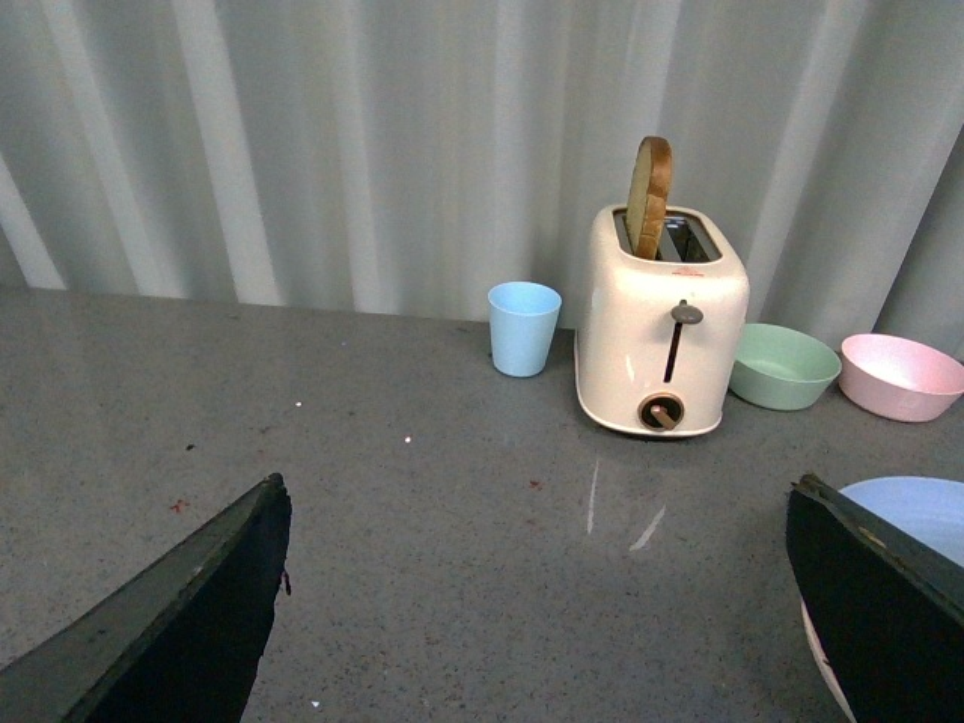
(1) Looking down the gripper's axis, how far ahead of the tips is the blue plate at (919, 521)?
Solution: Roughly 23.0cm ahead of the tips.
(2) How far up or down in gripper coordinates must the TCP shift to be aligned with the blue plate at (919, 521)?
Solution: Move 23.1cm down.
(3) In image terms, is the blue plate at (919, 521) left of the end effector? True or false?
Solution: false
